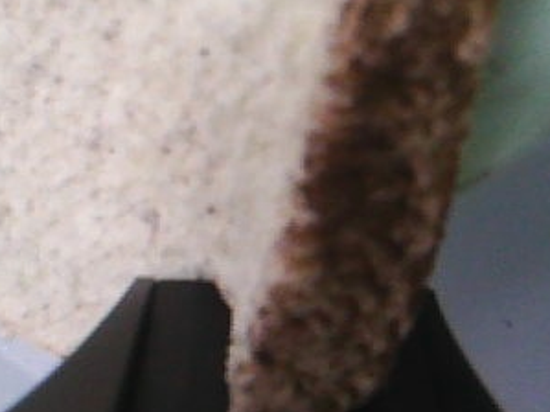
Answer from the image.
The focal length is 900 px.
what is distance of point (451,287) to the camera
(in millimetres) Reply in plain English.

The depth of point (451,287) is 130 mm.

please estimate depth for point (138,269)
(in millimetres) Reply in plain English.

The camera sees point (138,269) at a depth of 132 mm.

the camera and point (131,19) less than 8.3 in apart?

Yes.

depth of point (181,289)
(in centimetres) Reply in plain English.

From the lens, point (181,289) is about 10 cm away.

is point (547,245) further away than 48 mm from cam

Yes.

